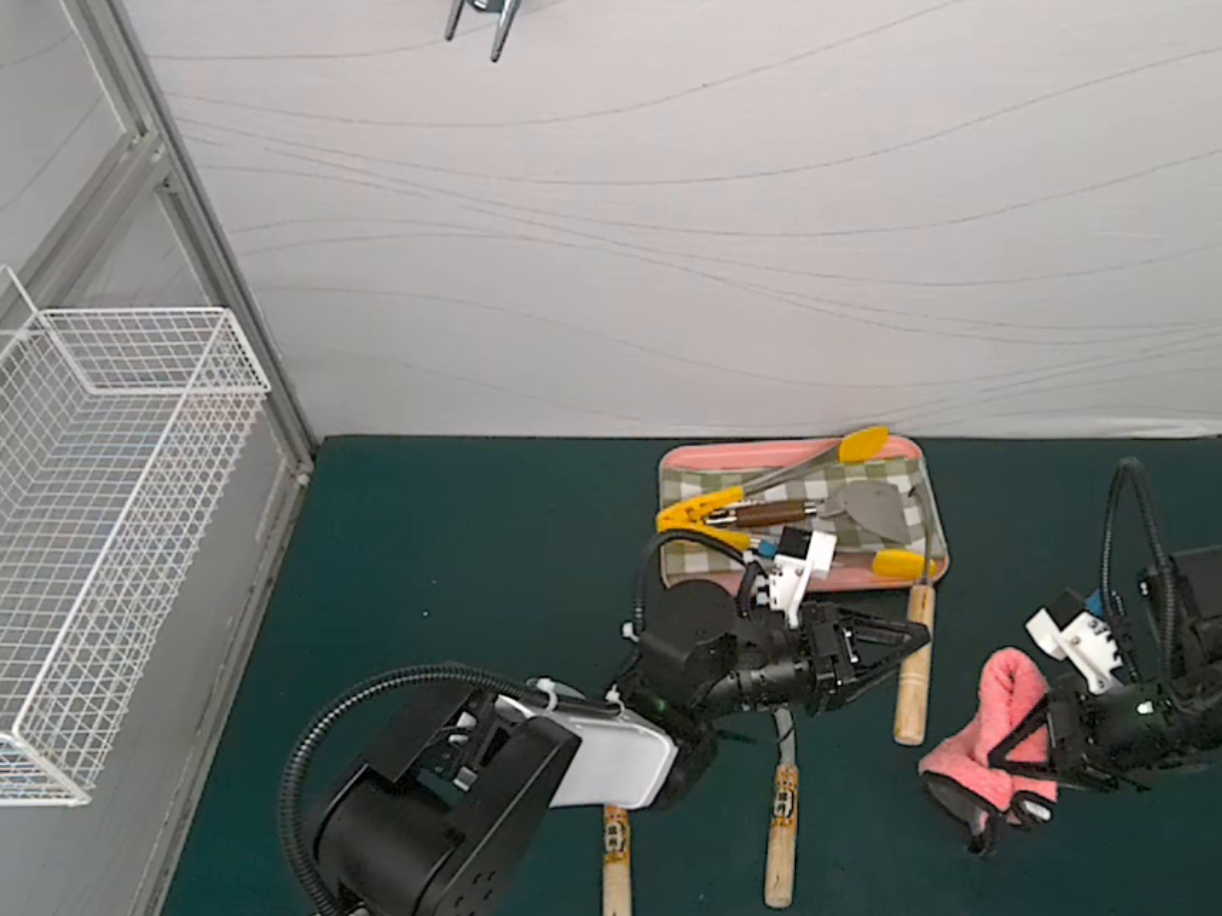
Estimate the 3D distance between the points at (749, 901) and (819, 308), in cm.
62.7
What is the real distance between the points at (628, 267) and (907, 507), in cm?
39.8
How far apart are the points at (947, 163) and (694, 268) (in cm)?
28.0
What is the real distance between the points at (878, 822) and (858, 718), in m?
0.16
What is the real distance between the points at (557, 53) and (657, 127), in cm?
10.8
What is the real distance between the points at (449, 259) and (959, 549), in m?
0.62
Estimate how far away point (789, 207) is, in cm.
103.2
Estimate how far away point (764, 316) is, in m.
1.15
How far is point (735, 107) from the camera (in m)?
0.96
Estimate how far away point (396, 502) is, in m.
1.18
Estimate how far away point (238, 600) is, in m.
1.14
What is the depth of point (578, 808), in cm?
61.3
